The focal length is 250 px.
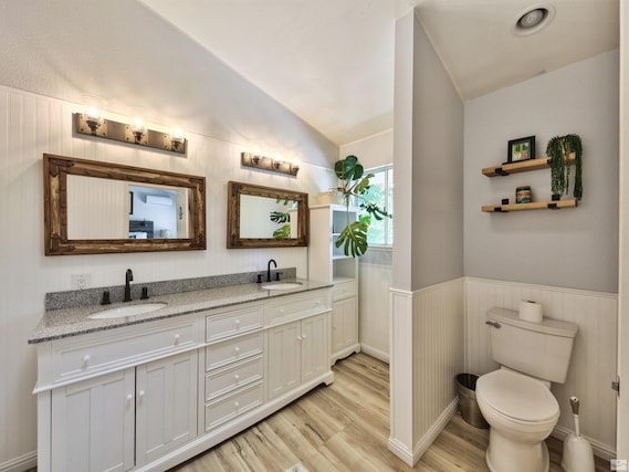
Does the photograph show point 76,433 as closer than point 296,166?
Yes

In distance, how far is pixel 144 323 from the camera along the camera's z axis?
1.39 meters

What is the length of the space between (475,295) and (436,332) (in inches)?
25.7

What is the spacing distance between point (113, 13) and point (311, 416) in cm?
324

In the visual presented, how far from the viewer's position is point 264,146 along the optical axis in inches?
101

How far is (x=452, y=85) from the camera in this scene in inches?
83.4

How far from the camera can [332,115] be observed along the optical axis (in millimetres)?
2726

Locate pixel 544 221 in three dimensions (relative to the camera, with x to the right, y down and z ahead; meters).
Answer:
(1.66, -0.11, 1.94)

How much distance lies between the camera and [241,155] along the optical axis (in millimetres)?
2384

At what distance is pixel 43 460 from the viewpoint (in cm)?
113

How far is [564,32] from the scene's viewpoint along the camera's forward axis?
1641 mm

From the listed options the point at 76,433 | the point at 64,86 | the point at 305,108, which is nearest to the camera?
the point at 76,433

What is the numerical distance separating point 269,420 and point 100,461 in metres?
1.05

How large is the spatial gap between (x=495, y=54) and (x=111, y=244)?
9.79 feet

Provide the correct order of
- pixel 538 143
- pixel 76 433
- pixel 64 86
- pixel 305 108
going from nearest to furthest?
pixel 76 433 → pixel 64 86 → pixel 538 143 → pixel 305 108

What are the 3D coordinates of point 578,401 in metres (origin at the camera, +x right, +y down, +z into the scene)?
(1.68, 1.06, 1.72)

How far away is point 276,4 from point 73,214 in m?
1.90

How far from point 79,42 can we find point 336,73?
5.94 feet

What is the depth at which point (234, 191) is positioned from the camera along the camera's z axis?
7.65 feet

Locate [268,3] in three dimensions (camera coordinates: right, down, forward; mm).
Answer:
(-309, -1499, 1621)

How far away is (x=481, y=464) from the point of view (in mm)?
1617

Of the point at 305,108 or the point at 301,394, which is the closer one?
the point at 301,394

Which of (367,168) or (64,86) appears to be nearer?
(64,86)
